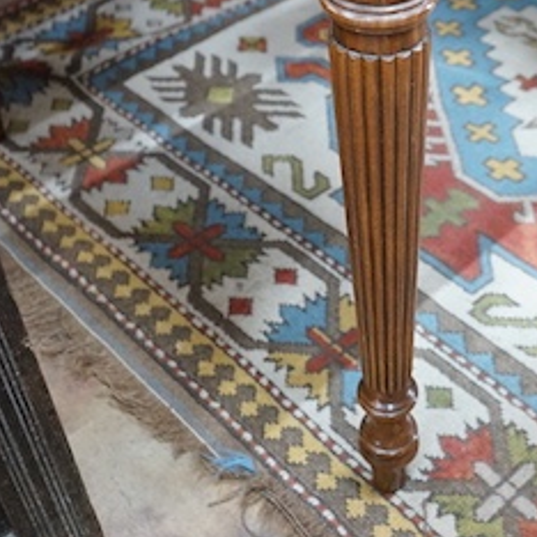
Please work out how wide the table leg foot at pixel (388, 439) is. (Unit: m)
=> Edge to edge, the table leg foot at pixel (388, 439) spans 0.052m.
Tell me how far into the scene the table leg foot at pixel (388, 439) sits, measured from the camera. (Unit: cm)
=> The camera is separated from the table leg foot at pixel (388, 439) by 138.1cm.
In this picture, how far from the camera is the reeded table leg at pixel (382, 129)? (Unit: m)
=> Looking through the camera, the reeded table leg at pixel (382, 129) is about 1.178m away.
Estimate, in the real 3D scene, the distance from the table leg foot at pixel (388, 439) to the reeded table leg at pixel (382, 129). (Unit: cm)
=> The Euclidean distance from the table leg foot at pixel (388, 439) to the reeded table leg at pixel (382, 129) measures 36.1cm.
